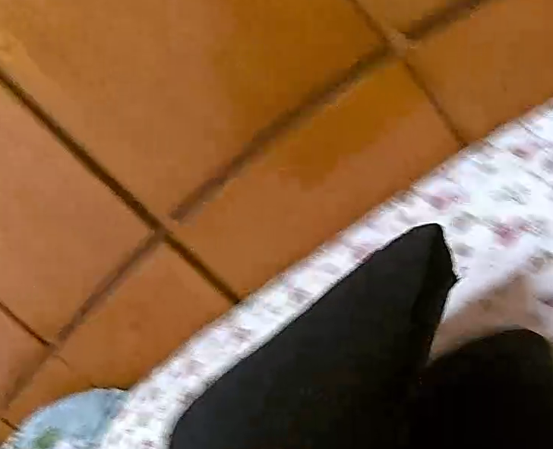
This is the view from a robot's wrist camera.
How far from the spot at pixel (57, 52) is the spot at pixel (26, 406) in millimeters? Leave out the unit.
791
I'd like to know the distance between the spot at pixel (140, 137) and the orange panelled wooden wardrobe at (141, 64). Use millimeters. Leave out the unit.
97
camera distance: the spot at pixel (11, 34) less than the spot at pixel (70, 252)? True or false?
true
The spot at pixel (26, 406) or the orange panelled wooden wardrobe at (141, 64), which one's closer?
orange panelled wooden wardrobe at (141, 64)
